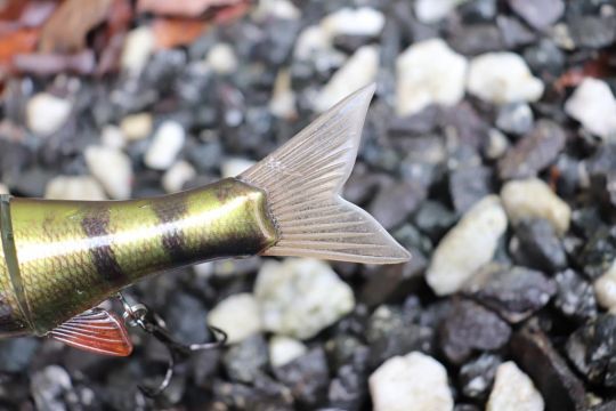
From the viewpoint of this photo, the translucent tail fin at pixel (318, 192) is 28.3 cm away.
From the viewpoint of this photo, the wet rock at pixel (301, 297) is 35.0 cm away.
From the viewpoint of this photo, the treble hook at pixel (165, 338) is 31.2 cm away.
